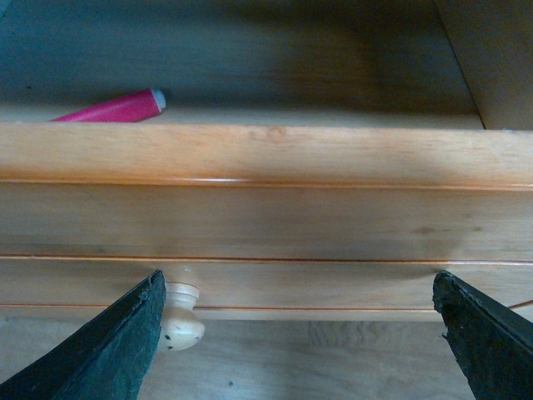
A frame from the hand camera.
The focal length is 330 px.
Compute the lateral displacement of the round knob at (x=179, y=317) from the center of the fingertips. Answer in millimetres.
Seen from the wrist camera, the round knob at (x=179, y=317) is offset from the fingertips by 35 millimetres to the left.

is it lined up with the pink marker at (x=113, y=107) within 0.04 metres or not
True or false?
False

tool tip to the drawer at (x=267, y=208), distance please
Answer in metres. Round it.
The drawer at (x=267, y=208) sits 0.04 metres from the gripper's fingertips.

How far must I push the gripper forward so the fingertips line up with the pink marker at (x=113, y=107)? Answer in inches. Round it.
Projected onto the approach axis, the distance from the fingertips to the pink marker at (x=113, y=107) comes to 5 inches.

